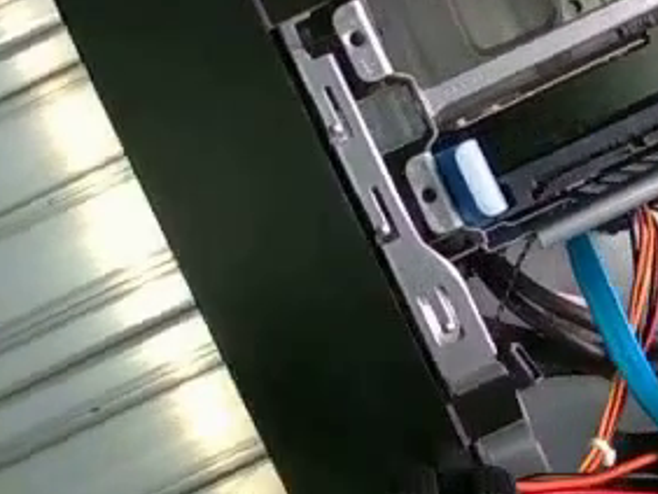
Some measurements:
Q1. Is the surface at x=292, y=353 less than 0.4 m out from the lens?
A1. yes

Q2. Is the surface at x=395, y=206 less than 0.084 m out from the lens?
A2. no

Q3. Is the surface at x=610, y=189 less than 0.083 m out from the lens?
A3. no

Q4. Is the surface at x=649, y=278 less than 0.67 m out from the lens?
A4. yes

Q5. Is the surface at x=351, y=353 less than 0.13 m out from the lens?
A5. no

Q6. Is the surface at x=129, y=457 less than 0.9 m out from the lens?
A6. yes

